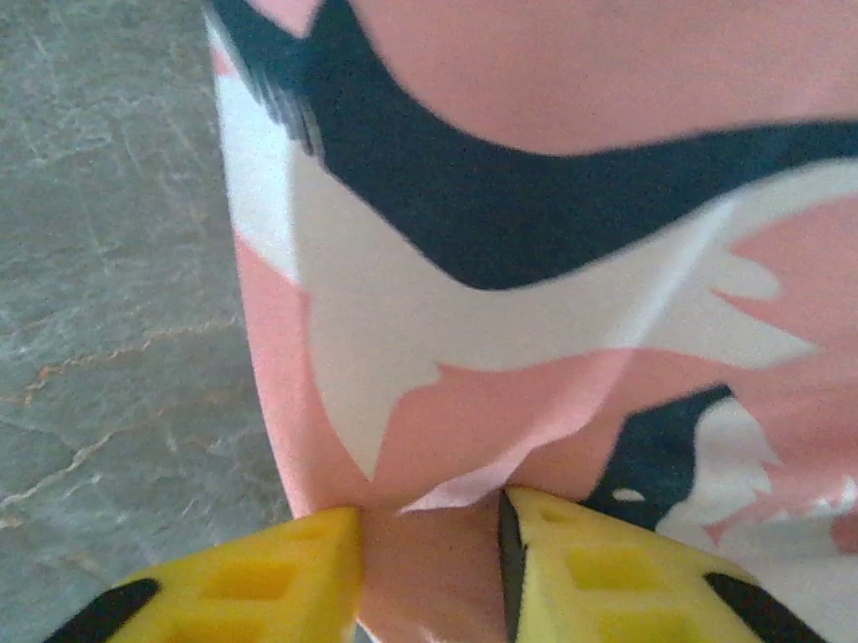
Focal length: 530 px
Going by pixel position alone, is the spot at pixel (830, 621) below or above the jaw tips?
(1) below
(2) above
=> 1
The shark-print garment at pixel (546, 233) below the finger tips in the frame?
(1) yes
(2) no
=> 2
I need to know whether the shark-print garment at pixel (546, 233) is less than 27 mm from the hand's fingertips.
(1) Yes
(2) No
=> 2
